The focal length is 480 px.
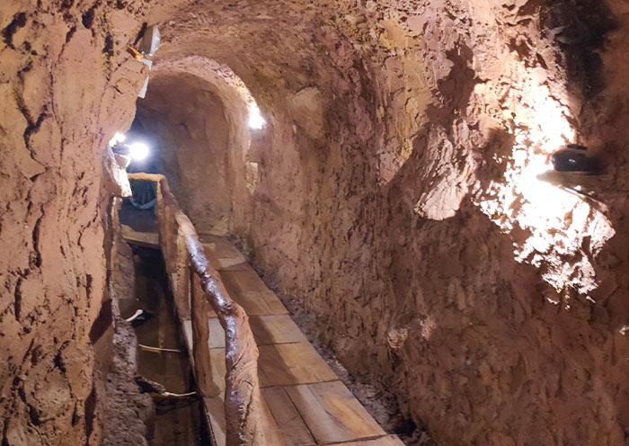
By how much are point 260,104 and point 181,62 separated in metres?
0.95

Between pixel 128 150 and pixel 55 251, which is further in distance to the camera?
pixel 128 150

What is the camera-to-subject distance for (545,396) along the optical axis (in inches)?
92.1

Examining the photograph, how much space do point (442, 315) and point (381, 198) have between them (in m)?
1.00

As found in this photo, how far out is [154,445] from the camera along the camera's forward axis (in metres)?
3.18

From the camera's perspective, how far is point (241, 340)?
262cm

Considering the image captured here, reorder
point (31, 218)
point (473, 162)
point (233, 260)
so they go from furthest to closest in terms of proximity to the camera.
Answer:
1. point (233, 260)
2. point (473, 162)
3. point (31, 218)

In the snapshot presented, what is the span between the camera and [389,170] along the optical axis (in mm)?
3414

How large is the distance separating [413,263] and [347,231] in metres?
0.93

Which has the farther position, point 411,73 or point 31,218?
point 411,73

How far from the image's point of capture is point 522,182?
2.41 metres

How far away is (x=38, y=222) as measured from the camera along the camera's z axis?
5.64 feet

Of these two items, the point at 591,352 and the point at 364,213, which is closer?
the point at 591,352

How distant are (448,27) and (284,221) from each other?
3.26 m

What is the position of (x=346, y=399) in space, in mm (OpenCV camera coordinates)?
(240, 1327, 3586)

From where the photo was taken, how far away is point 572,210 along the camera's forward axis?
2113 millimetres

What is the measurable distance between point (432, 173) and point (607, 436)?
5.31ft

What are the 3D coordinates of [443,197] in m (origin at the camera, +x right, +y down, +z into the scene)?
(0.78, -0.16, 2.90)

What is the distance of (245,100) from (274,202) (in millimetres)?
1334

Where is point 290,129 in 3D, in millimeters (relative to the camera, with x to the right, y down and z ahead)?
(-248, -970, 4977)

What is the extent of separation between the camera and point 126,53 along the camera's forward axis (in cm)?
232

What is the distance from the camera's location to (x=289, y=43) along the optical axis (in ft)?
12.4

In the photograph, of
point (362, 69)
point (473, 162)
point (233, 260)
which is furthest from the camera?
point (233, 260)
